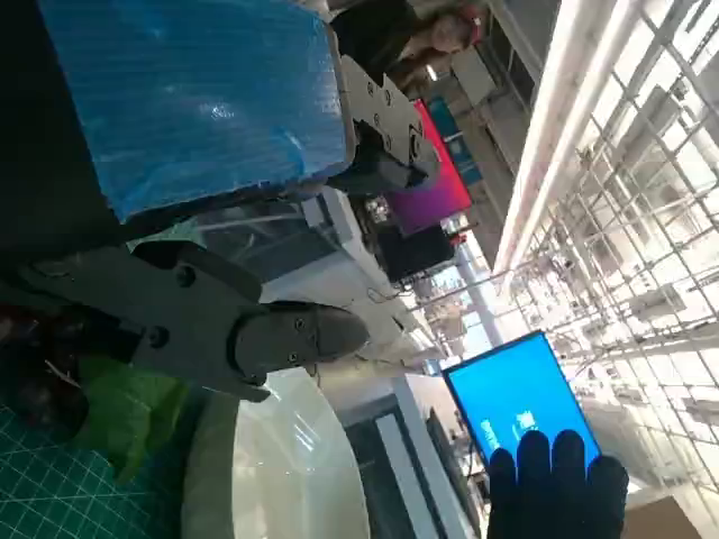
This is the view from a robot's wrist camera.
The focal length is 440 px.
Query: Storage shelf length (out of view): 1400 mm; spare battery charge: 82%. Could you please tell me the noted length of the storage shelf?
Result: The storage shelf is noted as 1400 mm long.
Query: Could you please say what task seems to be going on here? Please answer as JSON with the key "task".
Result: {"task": "a robot or hand-held gripper seems to be handling items on a tabletop, near a white dish"}
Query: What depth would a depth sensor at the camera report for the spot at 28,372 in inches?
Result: 8.3
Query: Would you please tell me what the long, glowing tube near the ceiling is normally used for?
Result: It is normally used to light up a room.
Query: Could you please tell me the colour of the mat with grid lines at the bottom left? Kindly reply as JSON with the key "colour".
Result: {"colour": "green"}
